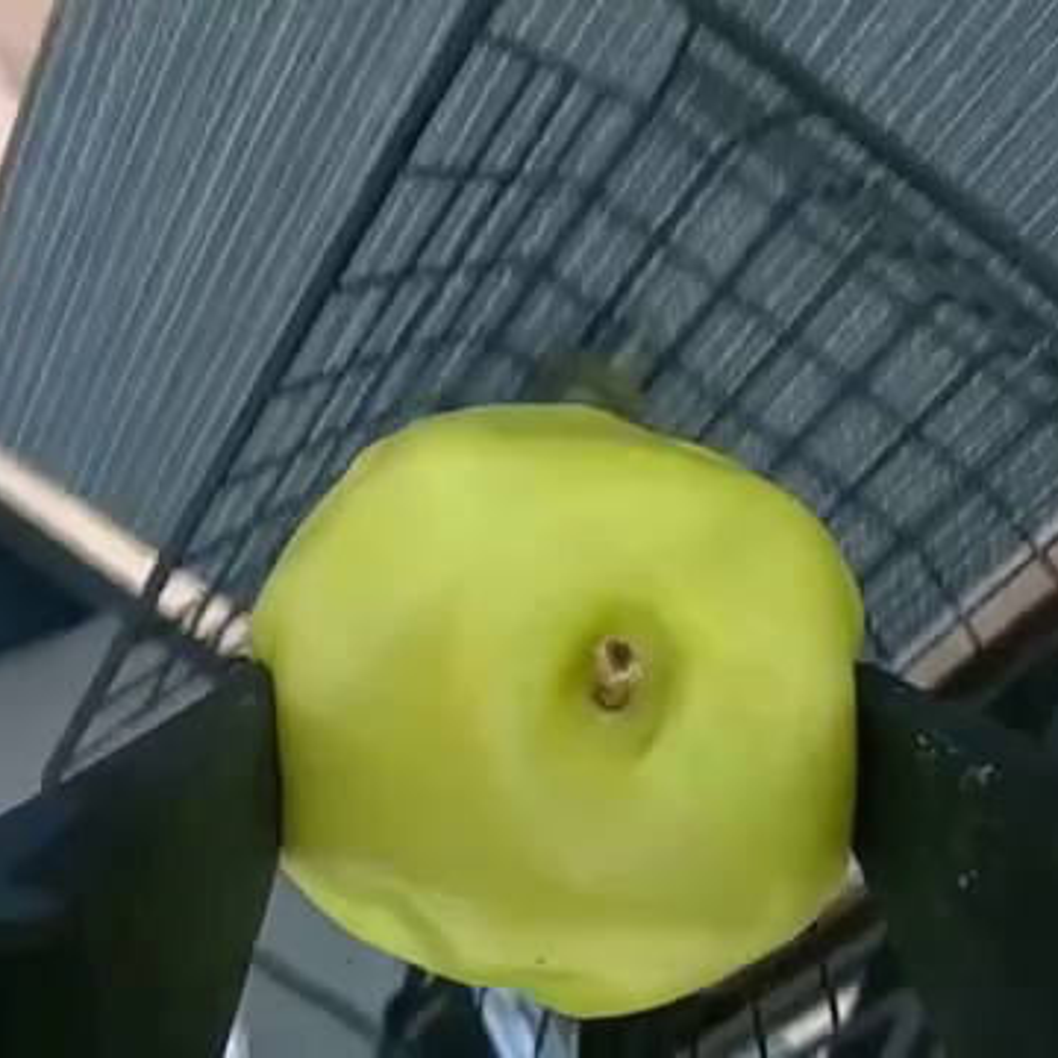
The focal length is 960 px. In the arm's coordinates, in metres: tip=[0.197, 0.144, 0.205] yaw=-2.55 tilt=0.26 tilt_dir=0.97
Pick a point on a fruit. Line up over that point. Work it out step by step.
Fruit: at (559, 706)
Where the gripper would land: (571, 697)
Error right in the picture ≈ 0.000 m
Error up in the picture ≈ 0.007 m
Picture right, in the arm's axes = (cos(yaw), sin(yaw)) = (cos(-2.55), sin(-2.55)) = (-0.830, -0.558)
Picture up, in the arm's axes = (-sin(yaw), cos(yaw)) = (0.558, -0.830)
Move = error right × picture right + error up × picture up = 0.000 × (-0.830, -0.558) + 0.007 × (0.558, -0.830) = (0.004, -0.006) m
Target = tip + move = (0.197, 0.144) + (0.004, -0.006) = (0.201, 0.138) m
Distance to move = √(0.004² + (-0.006)²) = 0.007 m
Already lined up (within 0.02 m)? 0.007 < 0.02, so yes
